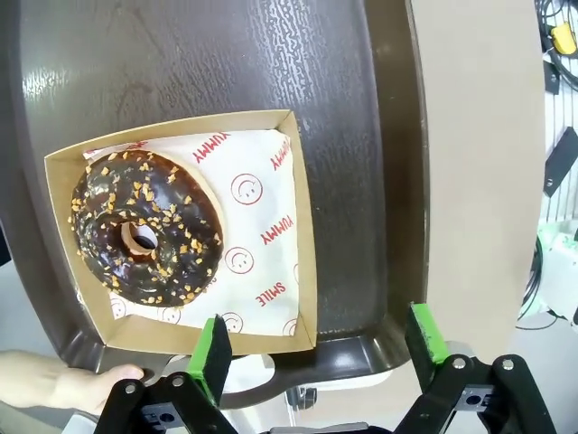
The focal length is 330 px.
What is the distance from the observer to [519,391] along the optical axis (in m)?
0.07

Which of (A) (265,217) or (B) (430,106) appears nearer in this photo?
(A) (265,217)

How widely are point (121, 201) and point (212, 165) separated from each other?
46 mm

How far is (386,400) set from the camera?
544mm

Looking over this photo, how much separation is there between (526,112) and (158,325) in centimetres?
49.4

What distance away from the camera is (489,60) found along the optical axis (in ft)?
1.09

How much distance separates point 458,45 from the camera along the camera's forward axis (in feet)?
1.09

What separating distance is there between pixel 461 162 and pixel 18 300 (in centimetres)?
256.8

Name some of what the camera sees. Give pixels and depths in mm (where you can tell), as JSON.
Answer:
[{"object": "cardboard box", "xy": [303, 270], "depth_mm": 154}, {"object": "chocolate donut", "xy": [144, 226]}]

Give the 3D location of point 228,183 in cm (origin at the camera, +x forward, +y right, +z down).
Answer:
(14.1, -2.6, -1.7)

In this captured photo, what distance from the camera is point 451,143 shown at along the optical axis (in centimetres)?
37.6

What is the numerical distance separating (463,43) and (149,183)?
1.320 ft

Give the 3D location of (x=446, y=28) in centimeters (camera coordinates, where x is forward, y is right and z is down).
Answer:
(32.5, 19.8, -24.0)

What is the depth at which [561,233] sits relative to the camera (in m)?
0.53

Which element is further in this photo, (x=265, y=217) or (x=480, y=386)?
(x=265, y=217)

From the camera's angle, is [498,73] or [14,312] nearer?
[498,73]

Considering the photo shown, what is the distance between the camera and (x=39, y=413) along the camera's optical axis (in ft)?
7.51

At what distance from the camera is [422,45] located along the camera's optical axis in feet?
1.11
